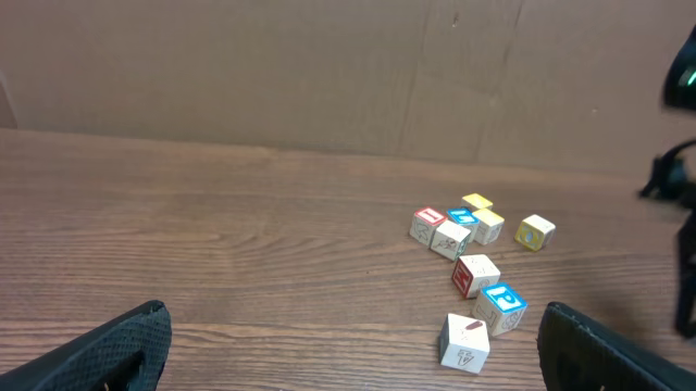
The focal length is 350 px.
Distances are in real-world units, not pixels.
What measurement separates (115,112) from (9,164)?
160 millimetres

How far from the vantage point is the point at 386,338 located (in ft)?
0.967

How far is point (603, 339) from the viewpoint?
0.222ft

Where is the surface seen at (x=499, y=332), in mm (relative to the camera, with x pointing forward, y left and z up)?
(309, -132, -120)

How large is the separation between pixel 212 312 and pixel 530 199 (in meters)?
0.479

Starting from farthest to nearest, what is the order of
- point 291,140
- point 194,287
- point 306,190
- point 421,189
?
1. point 291,140
2. point 421,189
3. point 306,190
4. point 194,287

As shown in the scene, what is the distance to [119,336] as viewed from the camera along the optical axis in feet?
0.225

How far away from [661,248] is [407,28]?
0.469m

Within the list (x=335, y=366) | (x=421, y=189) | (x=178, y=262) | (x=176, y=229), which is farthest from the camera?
(x=421, y=189)

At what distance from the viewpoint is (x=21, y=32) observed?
50.4 centimetres

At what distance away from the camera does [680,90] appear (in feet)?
0.840

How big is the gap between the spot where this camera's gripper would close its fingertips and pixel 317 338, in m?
0.210

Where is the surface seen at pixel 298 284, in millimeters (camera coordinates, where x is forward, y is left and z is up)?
(336, 49, -83)

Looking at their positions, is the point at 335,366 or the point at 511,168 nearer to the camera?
the point at 335,366

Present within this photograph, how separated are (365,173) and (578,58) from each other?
398 mm

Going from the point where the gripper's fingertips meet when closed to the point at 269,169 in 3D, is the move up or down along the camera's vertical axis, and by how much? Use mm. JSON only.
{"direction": "up", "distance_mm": 74}

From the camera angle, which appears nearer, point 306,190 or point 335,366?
point 335,366

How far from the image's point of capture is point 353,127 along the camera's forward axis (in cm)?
60.7

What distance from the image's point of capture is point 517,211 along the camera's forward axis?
51.2 cm

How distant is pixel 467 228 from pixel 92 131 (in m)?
0.608

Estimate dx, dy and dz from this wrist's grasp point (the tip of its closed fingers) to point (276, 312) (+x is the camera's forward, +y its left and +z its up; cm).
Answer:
(20.8, 6.2, -6.6)

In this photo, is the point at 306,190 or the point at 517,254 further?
the point at 306,190

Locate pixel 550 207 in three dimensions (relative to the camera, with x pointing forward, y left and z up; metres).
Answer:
(0.531, -0.304, -0.017)

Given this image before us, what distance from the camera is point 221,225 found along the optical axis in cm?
40.0

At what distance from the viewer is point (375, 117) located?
60.0cm

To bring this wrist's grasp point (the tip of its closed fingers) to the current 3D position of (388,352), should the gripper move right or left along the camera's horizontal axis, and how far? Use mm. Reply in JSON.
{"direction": "right", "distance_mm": 32}

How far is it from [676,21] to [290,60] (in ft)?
2.017
